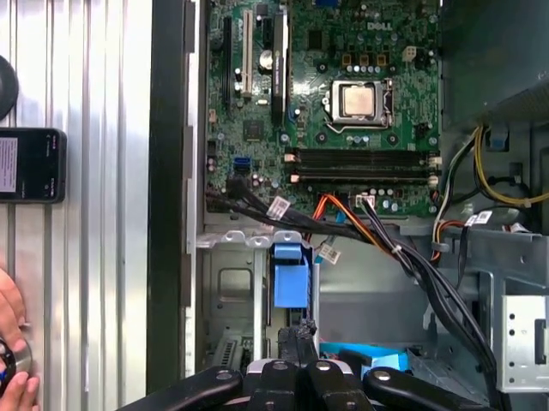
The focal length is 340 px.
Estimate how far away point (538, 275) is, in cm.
22.3
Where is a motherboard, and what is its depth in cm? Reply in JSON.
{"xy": [322, 86], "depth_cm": 35.6}
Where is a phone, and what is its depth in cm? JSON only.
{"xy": [33, 153], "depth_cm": 35.2}
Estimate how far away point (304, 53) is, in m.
0.36
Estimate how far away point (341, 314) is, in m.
0.37
